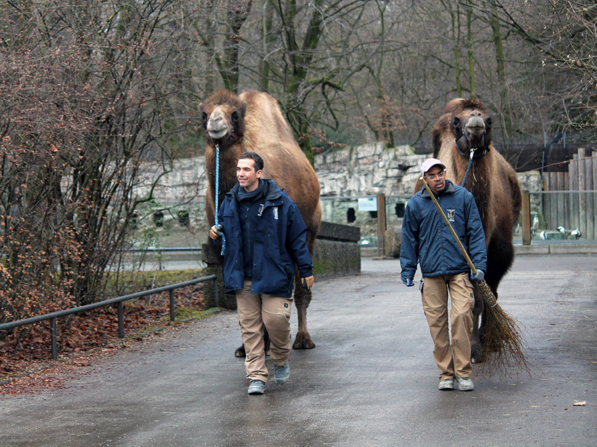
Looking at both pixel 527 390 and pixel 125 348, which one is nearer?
pixel 527 390

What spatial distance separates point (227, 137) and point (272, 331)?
8.37 feet

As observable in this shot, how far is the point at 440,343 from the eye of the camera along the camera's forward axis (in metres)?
12.5

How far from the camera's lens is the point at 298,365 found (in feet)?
48.3

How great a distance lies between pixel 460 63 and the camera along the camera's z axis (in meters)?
66.0

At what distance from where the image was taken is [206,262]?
957 inches

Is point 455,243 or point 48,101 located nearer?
point 455,243

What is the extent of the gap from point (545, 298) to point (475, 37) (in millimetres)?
45199

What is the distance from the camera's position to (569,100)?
4739cm

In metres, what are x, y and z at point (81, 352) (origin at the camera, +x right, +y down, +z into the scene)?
(-2.30, 1.38, 16.71)

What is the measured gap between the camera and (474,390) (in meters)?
12.2

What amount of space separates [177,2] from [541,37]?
47.4ft

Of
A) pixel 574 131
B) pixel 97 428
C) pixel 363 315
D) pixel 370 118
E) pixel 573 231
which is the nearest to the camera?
pixel 97 428

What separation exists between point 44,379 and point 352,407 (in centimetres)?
375

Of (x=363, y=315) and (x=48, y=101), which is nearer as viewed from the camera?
(x=48, y=101)

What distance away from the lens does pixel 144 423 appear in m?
11.0

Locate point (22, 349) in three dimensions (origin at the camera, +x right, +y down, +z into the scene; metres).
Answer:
(-2.94, 1.34, 16.71)

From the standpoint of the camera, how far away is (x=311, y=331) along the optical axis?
18.9 meters

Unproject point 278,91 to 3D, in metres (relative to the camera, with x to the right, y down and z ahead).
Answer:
(-0.53, -3.52, 41.86)

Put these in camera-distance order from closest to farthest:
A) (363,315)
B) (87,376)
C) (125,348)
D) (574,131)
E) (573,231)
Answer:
(87,376)
(125,348)
(363,315)
(573,231)
(574,131)

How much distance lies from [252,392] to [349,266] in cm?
2284

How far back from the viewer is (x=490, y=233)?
1470cm

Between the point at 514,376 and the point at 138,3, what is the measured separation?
1009 cm
